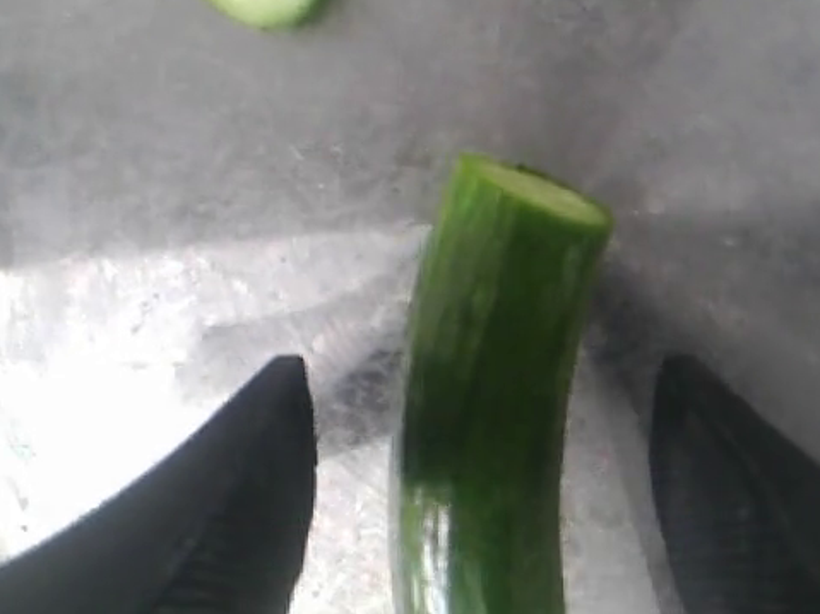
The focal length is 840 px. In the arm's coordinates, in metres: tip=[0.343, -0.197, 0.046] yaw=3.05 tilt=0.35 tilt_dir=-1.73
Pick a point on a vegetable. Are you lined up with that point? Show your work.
Vegetable: at (500, 300)
Spot straight below the gripper: (485, 417)
Error right in the picture: about 0.001 m
Error up in the picture: about 0.018 m
Picture right, in the arm's axes = (cos(yaw), sin(yaw)) = (cos(3.05), sin(3.05)) = (-0.996, 0.091)
Picture up, in the arm's axes = (-sin(yaw), cos(yaw)) = (-0.091, -0.996)
Move = error right * picture right + error up * picture up = 0.001 * (-0.996, 0.091) + 0.018 * (-0.091, -0.996) = (-0.003, -0.018) m
New position = tip + move = (0.343, -0.197) + (-0.003, -0.018) = (0.340, -0.215) m
Distance to move = sqrt((-0.003)^2 + (-0.018)^2) = 0.018 m
Lined up (within 0.02 m)? 0.018 < 0.02, so yes
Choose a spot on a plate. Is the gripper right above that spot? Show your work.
Plate: at (819, 77)
Spot straight below the gripper: (485, 417)
Error right in the picture: about 0.054 m
Error up in the picture: about 0.051 m
Picture right, in the arm's axes = (cos(yaw), sin(yaw)) = (cos(3.05), sin(3.05)) = (-0.996, 0.091)
Picture up, in the arm's axes = (-sin(yaw), cos(yaw)) = (-0.091, -0.996)
Move = error right * picture right + error up * picture up = 0.054 * (-0.996, 0.091) + 0.051 * (-0.091, -0.996) = (-0.058, -0.046) m
New position = tip + move = (0.343, -0.197) + (-0.058, -0.046) = (0.285, -0.243) m
Distance to move = sqrt((-0.058)^2 + (-0.046)^2) = 0.074 m
Lined up (within 0.02 m)? 0.074 >= 0.02, so no
